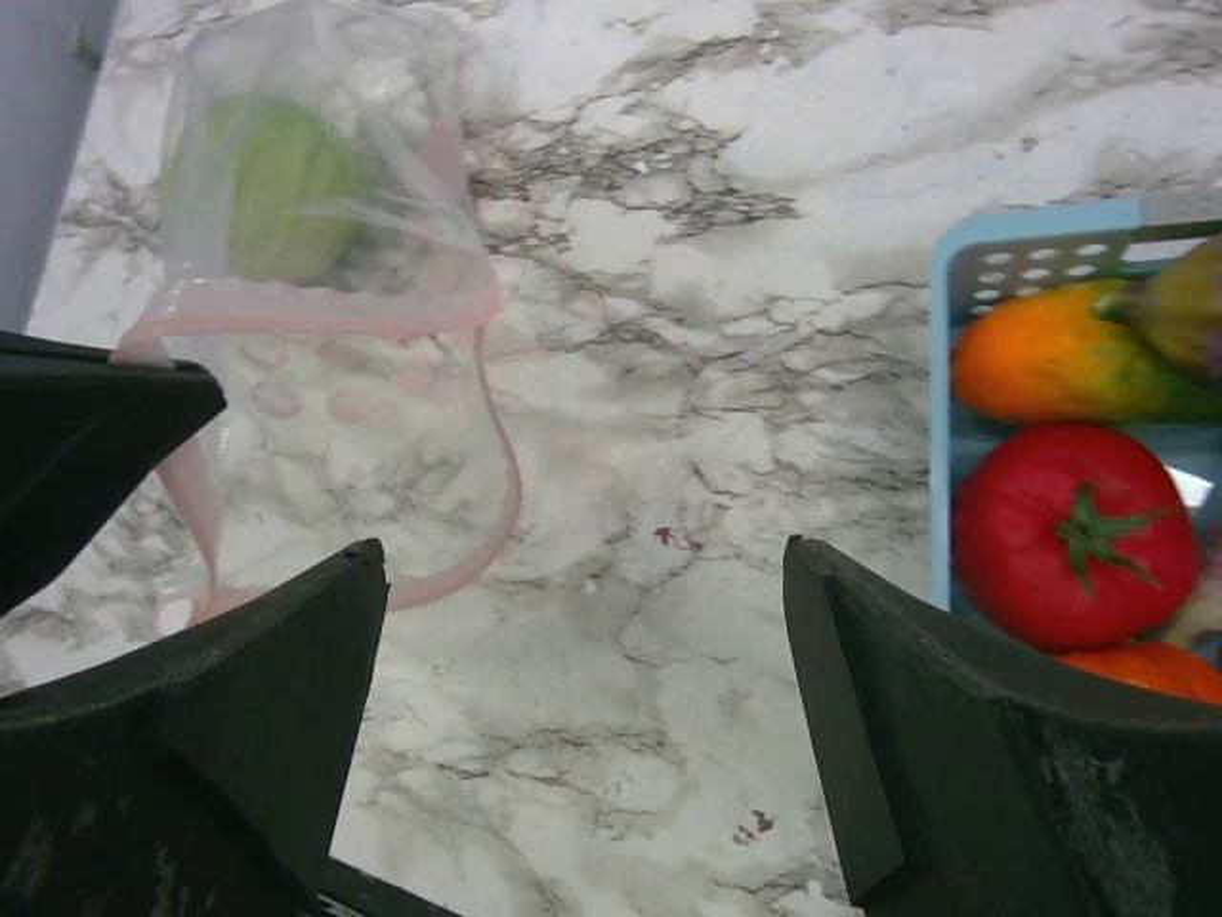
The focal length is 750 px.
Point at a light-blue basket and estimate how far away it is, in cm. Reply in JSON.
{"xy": [999, 256], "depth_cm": 26.7}
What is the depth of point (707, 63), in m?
0.40
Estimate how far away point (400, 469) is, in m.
0.42
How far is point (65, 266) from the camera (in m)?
0.55
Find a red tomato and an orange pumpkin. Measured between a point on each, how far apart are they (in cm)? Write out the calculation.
Red tomato: at (1072, 526), depth ~ 24.9 cm
Orange pumpkin: at (1156, 667), depth ~ 23.3 cm
Difference across the image ~ 4.7 cm
Depth difference = 24.9 - 23.3 = 1.6 cm
Distance = sqrt(difference across the image**2 + depth difference**2) = sqrt(4.7**2 + 1.6**2) = 5.0 cm
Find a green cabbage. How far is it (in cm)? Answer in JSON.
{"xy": [298, 163], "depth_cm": 46.6}
